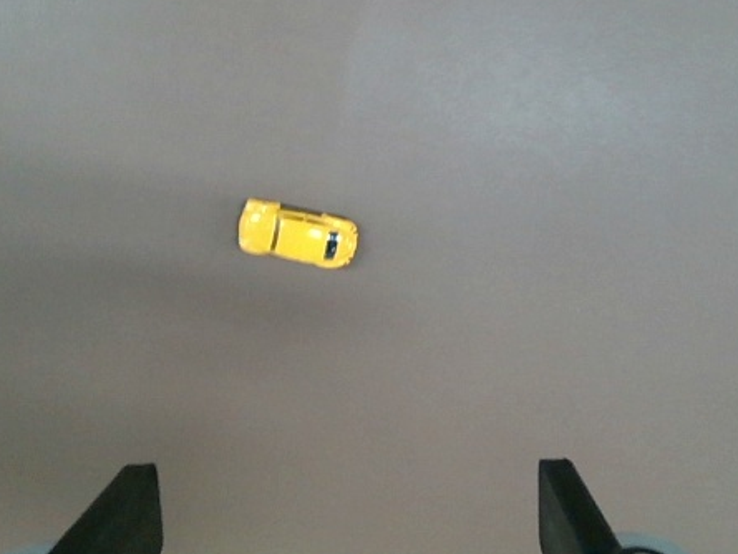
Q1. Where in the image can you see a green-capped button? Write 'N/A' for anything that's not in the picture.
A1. N/A

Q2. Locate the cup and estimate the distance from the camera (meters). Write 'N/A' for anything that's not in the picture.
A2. N/A

